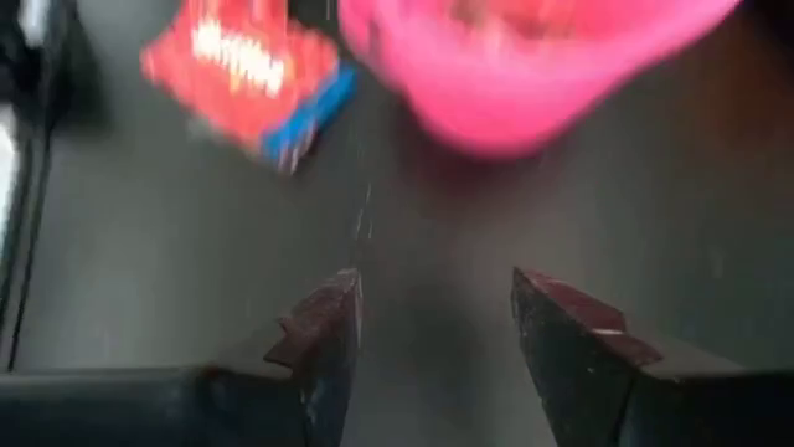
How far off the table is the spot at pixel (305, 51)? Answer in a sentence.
It's 18 mm up.
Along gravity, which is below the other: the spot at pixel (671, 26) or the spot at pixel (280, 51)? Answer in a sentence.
The spot at pixel (280, 51) is lower.
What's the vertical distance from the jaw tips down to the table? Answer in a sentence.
I'd estimate 113 mm.
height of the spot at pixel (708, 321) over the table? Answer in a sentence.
Its height is 0 mm.
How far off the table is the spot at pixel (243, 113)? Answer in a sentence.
Its height is 27 mm.
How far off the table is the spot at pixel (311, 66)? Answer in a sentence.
Its height is 18 mm.
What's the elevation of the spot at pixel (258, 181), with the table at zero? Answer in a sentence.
Its height is 0 mm.
